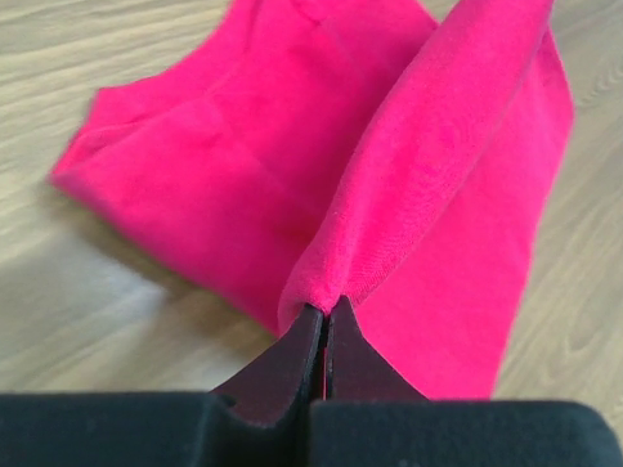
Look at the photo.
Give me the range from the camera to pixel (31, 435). 0.033 m
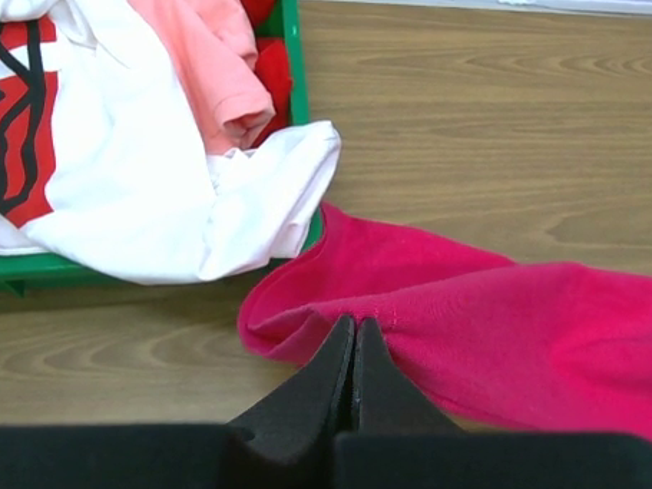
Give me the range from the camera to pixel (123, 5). 0.372 m
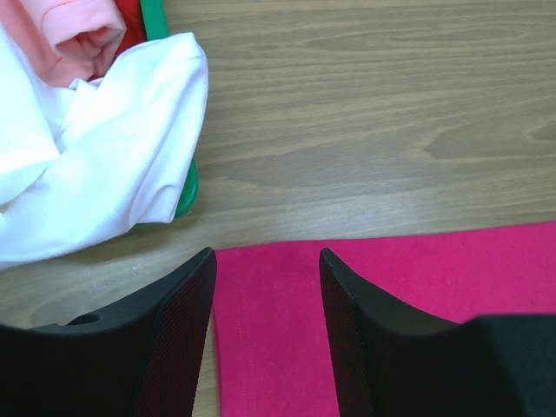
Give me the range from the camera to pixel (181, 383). 0.096 m
